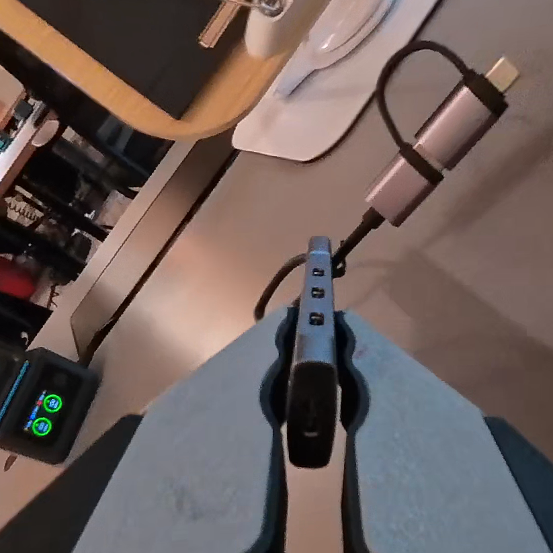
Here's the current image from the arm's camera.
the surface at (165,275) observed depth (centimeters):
44.7
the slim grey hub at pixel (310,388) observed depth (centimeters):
9.3
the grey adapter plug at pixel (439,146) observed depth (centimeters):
17.5
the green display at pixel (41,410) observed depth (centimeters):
39.0
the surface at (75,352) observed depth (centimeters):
50.5
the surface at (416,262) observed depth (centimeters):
24.1
